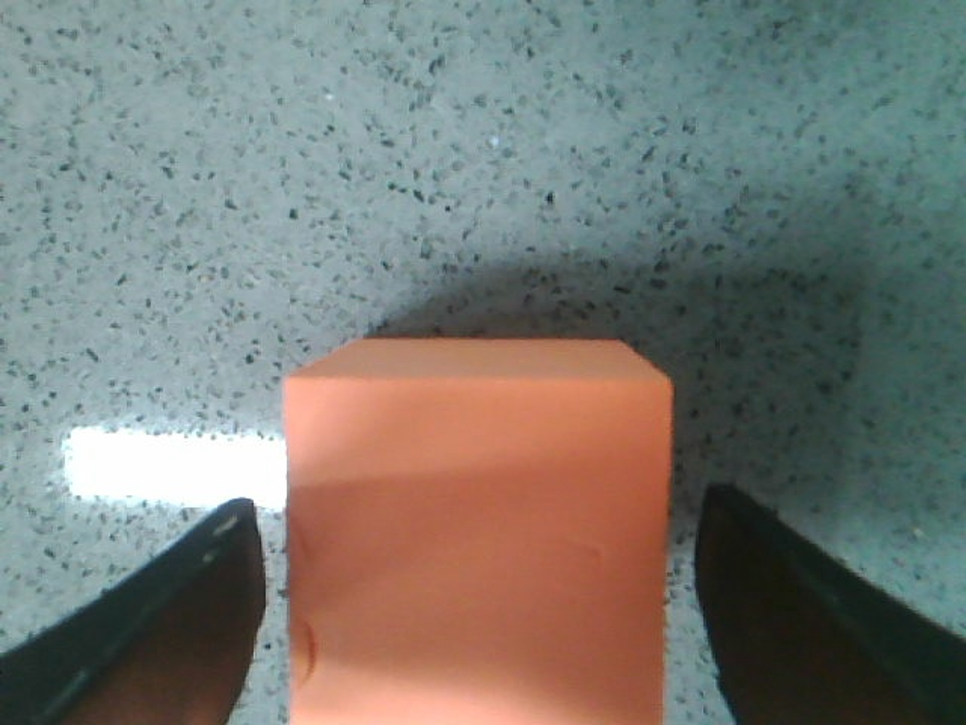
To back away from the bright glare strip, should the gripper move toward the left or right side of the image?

right

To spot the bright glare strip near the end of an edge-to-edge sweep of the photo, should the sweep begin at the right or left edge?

right

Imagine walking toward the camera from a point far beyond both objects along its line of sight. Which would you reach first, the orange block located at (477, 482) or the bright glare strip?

the bright glare strip

